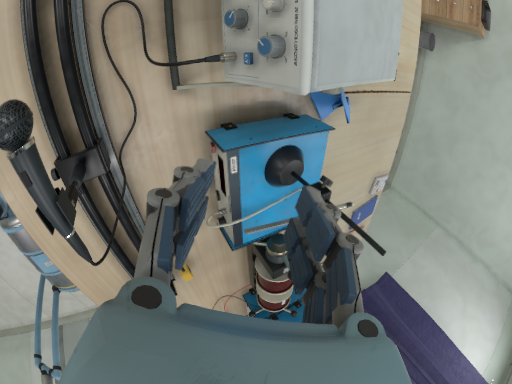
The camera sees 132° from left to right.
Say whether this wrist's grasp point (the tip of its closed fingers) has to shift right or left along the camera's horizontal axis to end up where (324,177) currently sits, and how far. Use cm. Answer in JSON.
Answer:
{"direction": "right", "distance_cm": 12.4}

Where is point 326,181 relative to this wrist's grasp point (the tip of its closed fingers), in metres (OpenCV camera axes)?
(0.127, -0.033, 0.229)

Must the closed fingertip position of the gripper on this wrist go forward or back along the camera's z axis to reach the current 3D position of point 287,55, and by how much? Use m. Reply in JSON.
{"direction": "forward", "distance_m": 0.057}

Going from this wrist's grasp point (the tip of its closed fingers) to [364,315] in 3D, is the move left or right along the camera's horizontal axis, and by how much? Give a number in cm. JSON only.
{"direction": "right", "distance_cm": 3.7}

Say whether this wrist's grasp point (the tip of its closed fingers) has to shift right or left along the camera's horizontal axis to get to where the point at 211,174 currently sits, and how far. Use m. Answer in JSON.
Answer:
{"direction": "left", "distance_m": 0.026}

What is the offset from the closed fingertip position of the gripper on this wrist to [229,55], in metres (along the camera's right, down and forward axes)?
(-0.031, -0.192, 0.102)

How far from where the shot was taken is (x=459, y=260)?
6.406 feet

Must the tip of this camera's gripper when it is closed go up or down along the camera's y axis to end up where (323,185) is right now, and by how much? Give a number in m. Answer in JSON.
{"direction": "up", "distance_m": 0.027}

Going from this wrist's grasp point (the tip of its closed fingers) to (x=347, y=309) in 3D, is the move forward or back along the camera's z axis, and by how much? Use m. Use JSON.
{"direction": "back", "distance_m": 0.082}

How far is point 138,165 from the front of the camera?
0.43 metres

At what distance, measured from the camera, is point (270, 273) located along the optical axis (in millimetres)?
626

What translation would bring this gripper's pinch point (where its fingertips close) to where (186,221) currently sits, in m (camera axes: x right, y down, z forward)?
(-0.030, -0.001, -0.047)

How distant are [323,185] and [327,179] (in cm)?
1.6

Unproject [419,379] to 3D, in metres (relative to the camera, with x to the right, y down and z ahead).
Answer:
(1.391, 1.595, 1.021)

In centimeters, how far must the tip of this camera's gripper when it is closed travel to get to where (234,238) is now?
40.1

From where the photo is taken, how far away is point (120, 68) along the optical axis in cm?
30.8

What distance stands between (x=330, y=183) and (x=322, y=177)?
18 millimetres

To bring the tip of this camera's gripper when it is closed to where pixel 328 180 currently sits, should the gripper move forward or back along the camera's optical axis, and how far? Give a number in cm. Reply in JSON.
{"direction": "forward", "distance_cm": 22.8}

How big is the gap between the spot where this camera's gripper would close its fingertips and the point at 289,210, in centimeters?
44.7
